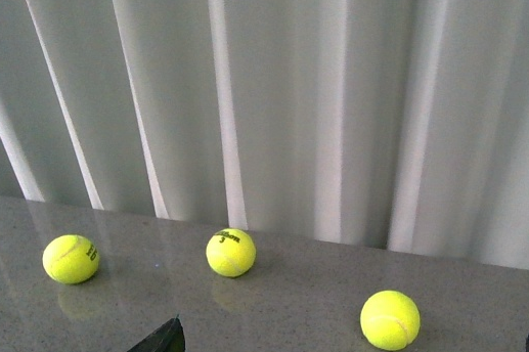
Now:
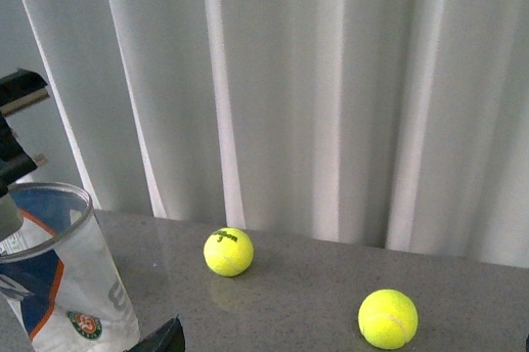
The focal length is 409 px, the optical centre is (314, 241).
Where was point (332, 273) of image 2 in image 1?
[333, 274]
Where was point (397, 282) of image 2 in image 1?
[399, 284]
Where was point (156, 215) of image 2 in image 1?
[158, 215]
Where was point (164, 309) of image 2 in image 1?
[166, 309]
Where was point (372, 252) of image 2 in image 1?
[374, 253]
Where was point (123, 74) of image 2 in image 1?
[125, 74]
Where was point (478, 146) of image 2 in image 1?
[480, 148]
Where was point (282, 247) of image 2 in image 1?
[284, 247]
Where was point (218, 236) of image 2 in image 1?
[220, 237]
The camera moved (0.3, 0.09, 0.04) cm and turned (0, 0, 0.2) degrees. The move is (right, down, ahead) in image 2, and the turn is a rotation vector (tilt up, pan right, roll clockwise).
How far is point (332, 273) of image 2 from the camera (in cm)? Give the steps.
Same point in image 1: (333, 274)
Lens distortion: small
Corrected for the turn = (333, 274) rotated by (0, 0, -0.2) degrees = (333, 274)
Disparity in x = 333 − 332 = 1 px, too small to triangulate
Estimated depth ≈ 60.2 cm
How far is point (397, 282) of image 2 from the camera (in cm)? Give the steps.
Same point in image 1: (399, 284)
Lens distortion: small
Corrected for the turn = (399, 284) rotated by (0, 0, -0.2) degrees = (399, 284)
Disparity in x = 399 − 397 = 2 px, too small to triangulate
Estimated depth ≈ 58.6 cm
